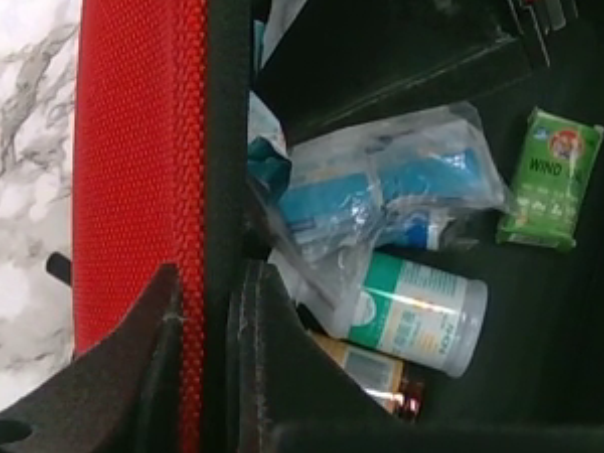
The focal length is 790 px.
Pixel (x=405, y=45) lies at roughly 20.6cm from the camera.
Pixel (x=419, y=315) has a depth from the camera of 35.4cm.
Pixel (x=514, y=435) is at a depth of 3.5cm.
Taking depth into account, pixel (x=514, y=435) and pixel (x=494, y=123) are 37.3cm apart.
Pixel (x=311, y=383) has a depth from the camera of 9.1cm.
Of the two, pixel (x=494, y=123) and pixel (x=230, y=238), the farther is pixel (x=494, y=123).
